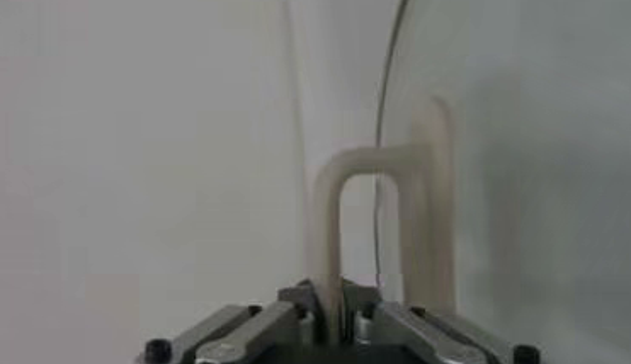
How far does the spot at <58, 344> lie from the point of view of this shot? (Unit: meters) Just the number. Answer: 0.567
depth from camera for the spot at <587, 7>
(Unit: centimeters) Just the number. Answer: 17.2
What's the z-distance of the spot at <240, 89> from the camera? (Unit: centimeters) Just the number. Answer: 56.6
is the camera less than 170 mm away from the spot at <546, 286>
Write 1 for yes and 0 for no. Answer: 0
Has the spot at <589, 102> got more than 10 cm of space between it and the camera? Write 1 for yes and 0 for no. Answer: 1
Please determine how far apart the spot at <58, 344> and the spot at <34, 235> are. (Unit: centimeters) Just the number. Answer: 11.4
